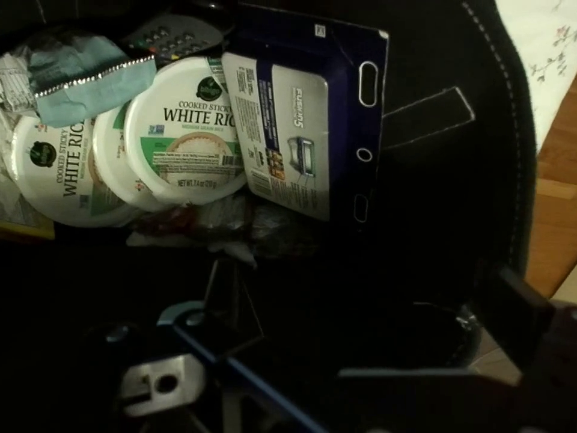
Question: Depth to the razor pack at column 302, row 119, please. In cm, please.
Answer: approx. 31.3 centimeters

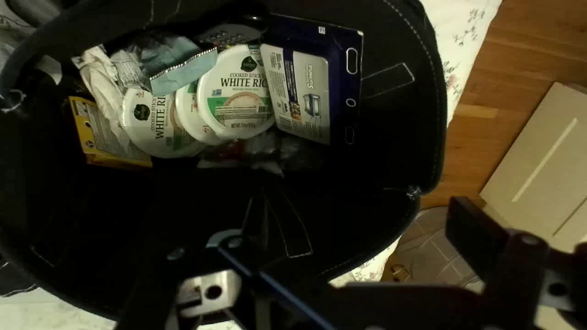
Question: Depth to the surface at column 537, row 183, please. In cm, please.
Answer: approx. 165.0 centimeters

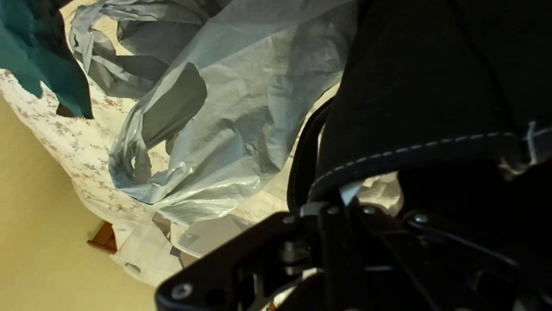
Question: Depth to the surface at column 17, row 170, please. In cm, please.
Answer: approx. 110.9 centimeters

